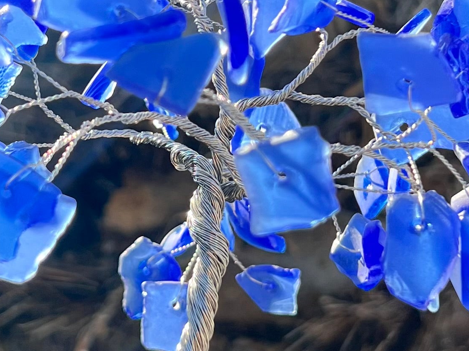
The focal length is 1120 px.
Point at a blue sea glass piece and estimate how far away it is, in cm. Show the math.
Location: (14, 210)
Opposite edges: (6, 148), (23, 281)
Size in the image = sqrt((23 - 6)**2 + (281 - 148)**2) = 134 px
True size ~ 2.8 cm
Distance = focal length * true size / size in the image = 1120 * 2.8 / 134 = 23.4 cm
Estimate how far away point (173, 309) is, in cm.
26.9
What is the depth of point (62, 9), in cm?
21.5
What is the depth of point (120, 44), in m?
0.21
